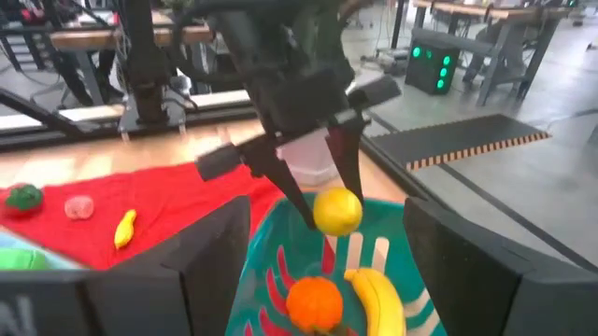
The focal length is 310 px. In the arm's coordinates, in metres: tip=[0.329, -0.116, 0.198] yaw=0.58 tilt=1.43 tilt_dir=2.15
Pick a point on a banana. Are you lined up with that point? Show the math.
Banana: at (372, 285)
Spot straight below the gripper: below the image
Error right in the image ≈ 0.059 m
Error up in the image ≈ 0.113 m
Image right, in the arm's axes = (cos(yaw), sin(yaw)) = (cos(0.58), sin(0.58)) = (0.836, 0.548)
Image up, in the arm's axes = (-sin(yaw), cos(yaw)) = (-0.548, 0.836)
Move = error right · image right + error up · image up = 0.059 · (0.836, 0.548) + 0.113 · (-0.548, 0.836) = (-0.013, 0.127) m
Goal = tip + move = (0.329, -0.116) + (-0.013, 0.127) = (0.316, 0.011) m
Length of the move = √((-0.013)² + 0.127²) = 0.128 m
Lined up (within 0.02 m)? 0.128 ≥ 0.02, so no
